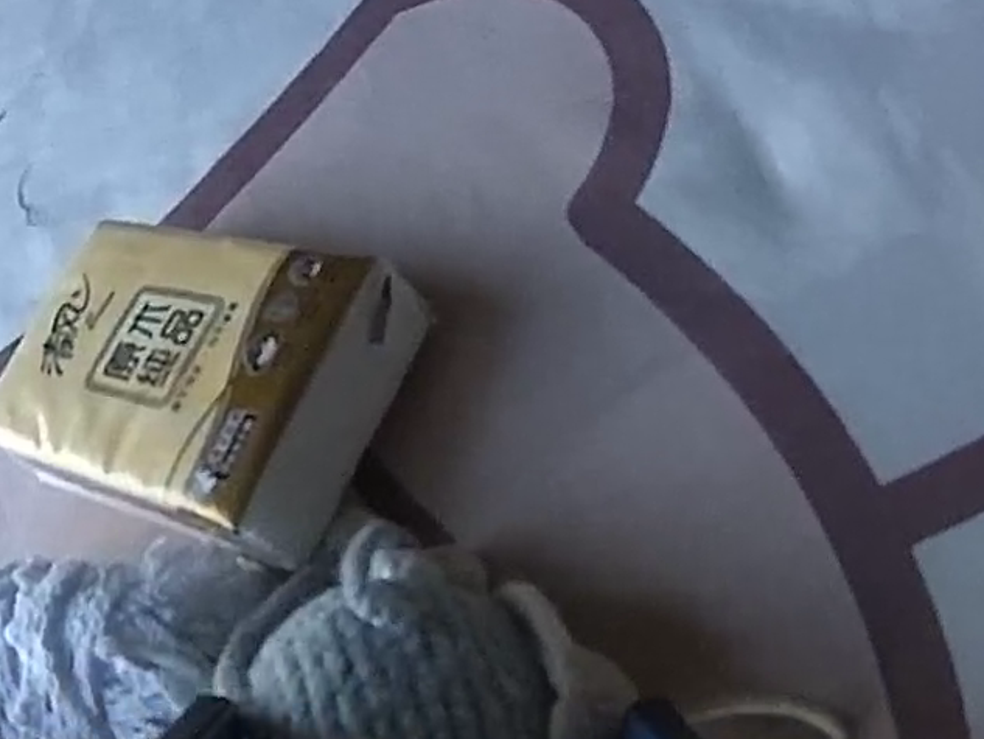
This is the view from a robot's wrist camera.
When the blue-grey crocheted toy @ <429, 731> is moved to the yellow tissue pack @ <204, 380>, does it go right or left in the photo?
left
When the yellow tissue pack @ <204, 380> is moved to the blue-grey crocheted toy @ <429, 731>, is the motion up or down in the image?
down
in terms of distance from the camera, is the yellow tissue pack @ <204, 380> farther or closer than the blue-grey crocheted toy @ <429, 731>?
farther
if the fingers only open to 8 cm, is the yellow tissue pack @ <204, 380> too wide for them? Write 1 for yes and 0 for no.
0
